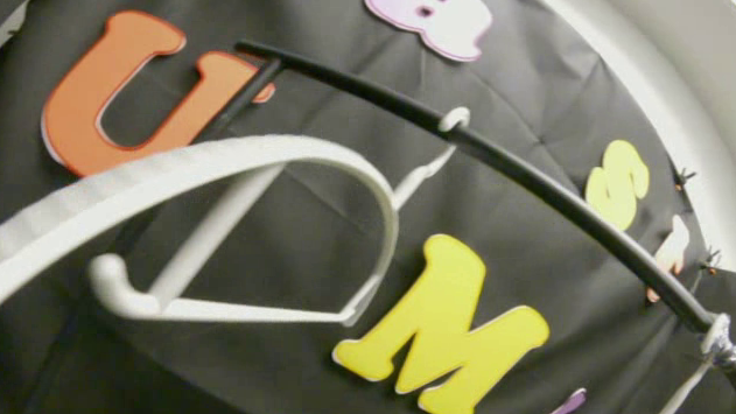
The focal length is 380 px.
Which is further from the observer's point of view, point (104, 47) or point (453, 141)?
point (104, 47)

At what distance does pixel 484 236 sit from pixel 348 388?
14.07 inches

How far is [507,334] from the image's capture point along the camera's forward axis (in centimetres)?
58.8

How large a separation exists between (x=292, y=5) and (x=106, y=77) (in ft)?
1.007

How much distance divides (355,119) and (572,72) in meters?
0.527

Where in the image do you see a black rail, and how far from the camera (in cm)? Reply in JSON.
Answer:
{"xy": [512, 163], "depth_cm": 22.0}

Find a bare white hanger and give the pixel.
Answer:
[207,163]

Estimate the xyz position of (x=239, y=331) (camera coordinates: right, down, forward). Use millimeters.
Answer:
(-182, 201, 482)

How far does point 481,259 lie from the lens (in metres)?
0.587

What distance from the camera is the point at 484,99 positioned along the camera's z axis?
60.5cm

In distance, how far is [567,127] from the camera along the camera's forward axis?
2.187ft

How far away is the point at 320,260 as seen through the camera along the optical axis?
52.1 cm

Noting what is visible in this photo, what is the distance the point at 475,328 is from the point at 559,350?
24.8 centimetres

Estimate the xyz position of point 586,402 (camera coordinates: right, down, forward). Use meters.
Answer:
(0.567, 0.487, 0.680)

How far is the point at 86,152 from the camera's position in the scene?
421 mm

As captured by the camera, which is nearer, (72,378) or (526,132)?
(72,378)

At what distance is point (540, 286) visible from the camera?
0.631 metres

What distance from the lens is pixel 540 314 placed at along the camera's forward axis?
0.629 metres

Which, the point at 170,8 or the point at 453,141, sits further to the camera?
the point at 170,8
